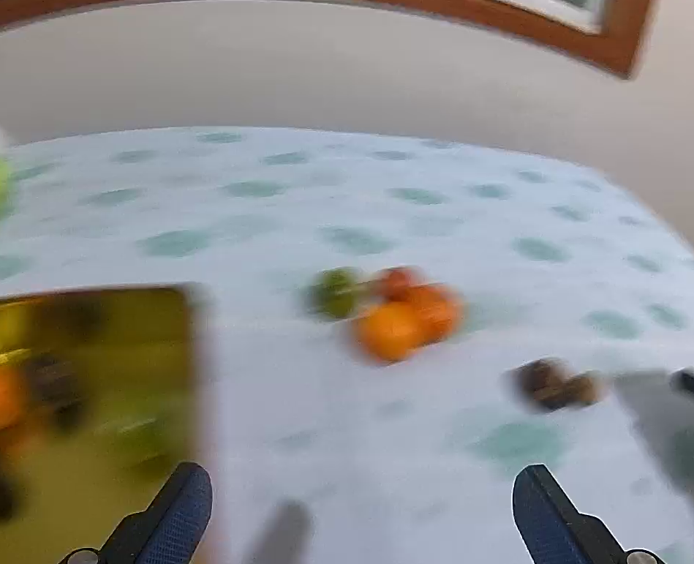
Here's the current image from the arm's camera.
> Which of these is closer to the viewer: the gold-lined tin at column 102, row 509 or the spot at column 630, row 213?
gold-lined tin at column 102, row 509
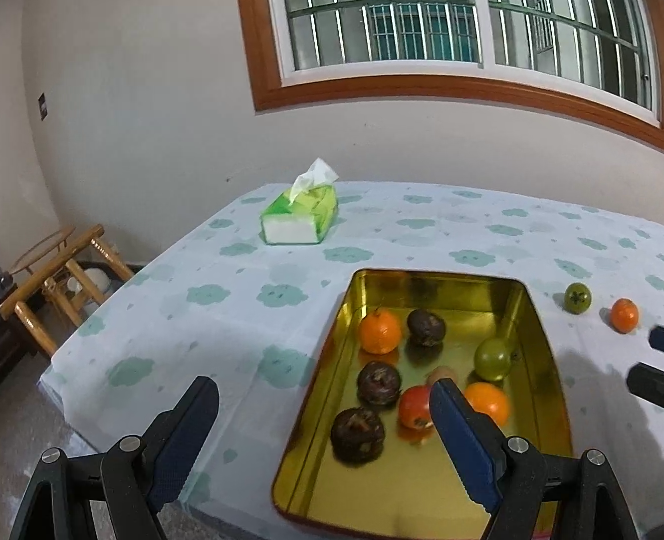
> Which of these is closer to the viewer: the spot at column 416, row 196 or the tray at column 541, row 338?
tray at column 541, row 338
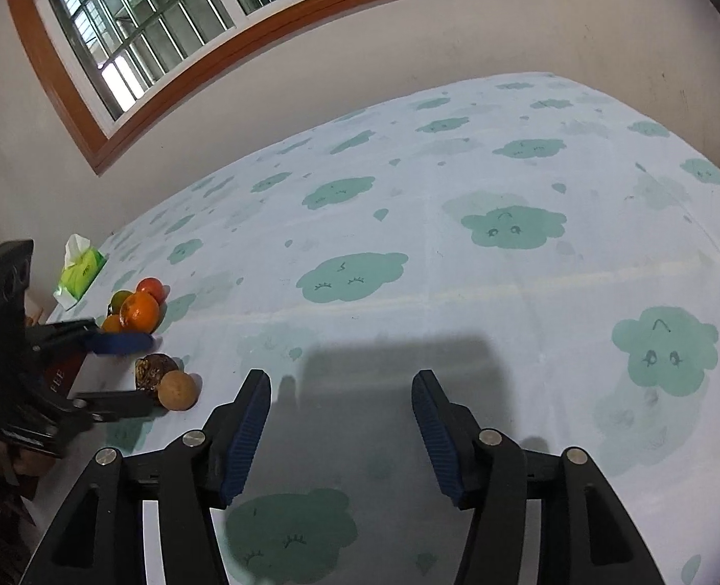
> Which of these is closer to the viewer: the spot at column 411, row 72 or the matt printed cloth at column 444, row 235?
matt printed cloth at column 444, row 235
